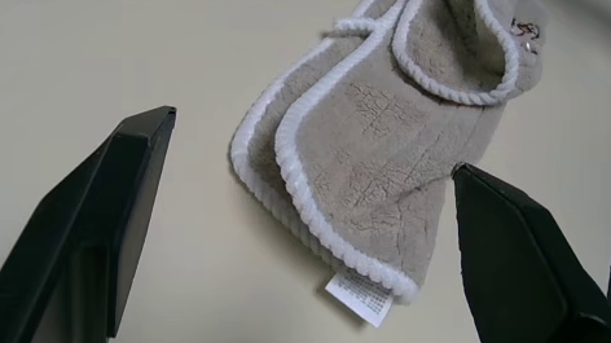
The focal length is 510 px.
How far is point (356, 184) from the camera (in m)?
0.27
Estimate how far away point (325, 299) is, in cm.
23.2
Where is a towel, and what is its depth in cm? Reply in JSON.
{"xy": [348, 146], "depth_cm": 28.3}
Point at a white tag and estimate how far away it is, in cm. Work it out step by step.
Location: (357, 291)
Opposite edges: (334, 277), (387, 312)
Apparent size = √((387 − 334)² + (312 − 277)²) = 64 px
True size ≈ 2.8 cm
Distance = focal length × true size ÷ apparent size = 510 × 2.8 ÷ 64 = 22.3 cm
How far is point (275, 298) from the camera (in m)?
0.23
